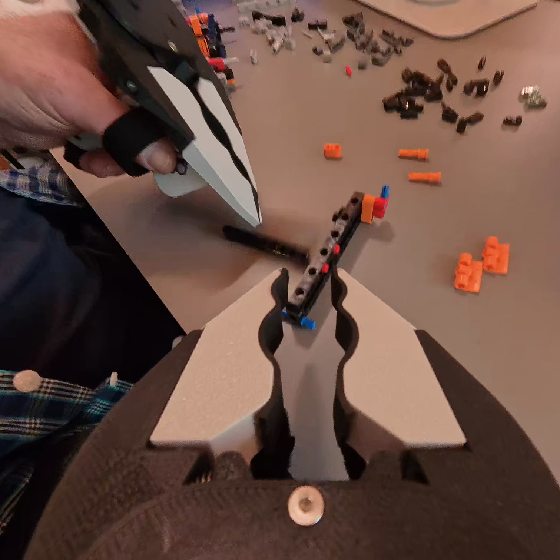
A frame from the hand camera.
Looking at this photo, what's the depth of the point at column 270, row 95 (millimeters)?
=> 343 mm.
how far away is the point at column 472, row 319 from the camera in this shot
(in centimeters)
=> 17 cm.
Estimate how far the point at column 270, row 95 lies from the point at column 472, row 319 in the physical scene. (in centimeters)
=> 31 cm.
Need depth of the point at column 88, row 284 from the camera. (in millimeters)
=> 255 mm.
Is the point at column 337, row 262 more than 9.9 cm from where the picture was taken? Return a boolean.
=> True
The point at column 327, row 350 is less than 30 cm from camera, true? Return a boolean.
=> True
